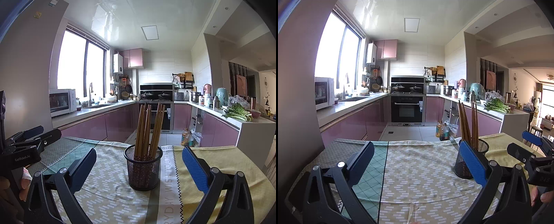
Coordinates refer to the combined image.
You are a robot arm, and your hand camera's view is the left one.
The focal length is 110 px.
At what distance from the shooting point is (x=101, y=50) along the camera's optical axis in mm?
2033

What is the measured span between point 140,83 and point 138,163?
2.947 m

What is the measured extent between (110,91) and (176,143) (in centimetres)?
184.0

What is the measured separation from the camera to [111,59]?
2.283 metres

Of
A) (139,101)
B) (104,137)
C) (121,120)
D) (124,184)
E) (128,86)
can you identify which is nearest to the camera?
(124,184)

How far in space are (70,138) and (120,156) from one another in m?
0.366

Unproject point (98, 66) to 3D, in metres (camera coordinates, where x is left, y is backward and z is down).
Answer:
(0.914, -2.068, -1.203)

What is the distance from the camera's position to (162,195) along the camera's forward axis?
198mm

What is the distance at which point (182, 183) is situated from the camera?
0.225 m

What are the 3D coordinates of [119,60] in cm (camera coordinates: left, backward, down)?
(49.6, -240.9, -151.5)

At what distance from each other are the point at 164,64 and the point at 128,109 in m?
1.720

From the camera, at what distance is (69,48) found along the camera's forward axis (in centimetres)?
115.5

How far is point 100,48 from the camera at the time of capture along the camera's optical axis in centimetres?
200.1

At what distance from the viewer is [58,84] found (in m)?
1.113

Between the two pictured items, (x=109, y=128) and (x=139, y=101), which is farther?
(x=139, y=101)

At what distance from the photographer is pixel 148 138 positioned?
0.276m

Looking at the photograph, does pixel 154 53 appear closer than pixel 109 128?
No
